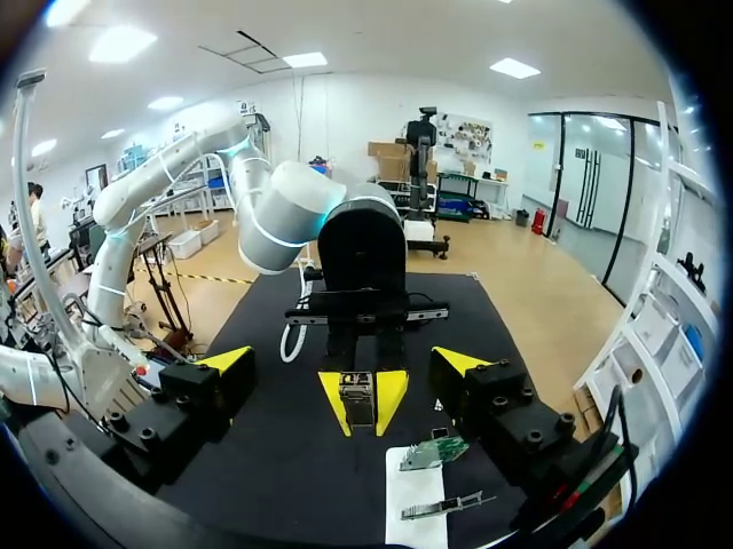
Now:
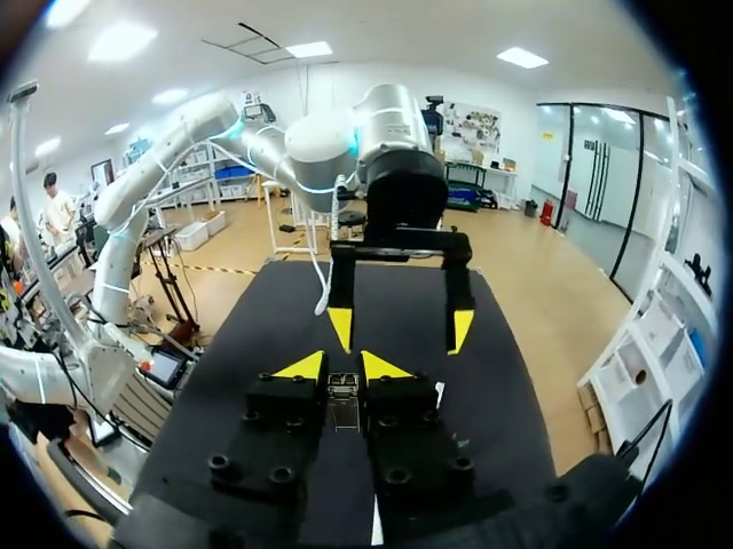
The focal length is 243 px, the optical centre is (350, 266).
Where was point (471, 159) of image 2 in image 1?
[463, 170]
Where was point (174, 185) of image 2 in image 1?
[168, 193]
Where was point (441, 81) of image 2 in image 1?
[434, 93]
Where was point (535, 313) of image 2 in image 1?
[529, 320]
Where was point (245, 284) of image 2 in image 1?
[241, 293]
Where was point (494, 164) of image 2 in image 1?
[485, 174]
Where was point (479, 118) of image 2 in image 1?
[471, 129]
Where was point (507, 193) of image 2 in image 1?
[499, 203]
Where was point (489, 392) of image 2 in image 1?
hidden
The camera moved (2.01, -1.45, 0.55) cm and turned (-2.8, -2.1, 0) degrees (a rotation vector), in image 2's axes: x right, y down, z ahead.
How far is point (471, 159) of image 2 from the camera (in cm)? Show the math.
In image 1: (463, 170)
Lens distortion: too large to triangulate
Depth ≈ 344.1 cm
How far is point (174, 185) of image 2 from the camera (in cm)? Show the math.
In image 1: (168, 193)
Lens distortion: too large to triangulate
Depth ≈ 244.2 cm
